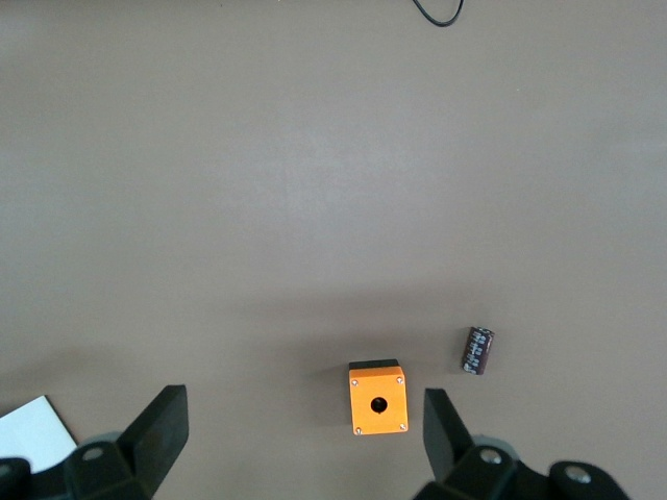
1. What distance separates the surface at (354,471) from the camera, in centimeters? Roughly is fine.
60 cm.
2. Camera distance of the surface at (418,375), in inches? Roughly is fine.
23 in.
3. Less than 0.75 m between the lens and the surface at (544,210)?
Yep.
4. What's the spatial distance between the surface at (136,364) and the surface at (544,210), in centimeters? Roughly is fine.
63 cm.
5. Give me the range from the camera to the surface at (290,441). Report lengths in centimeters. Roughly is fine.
59 cm.
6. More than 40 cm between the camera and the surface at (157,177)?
Yep.
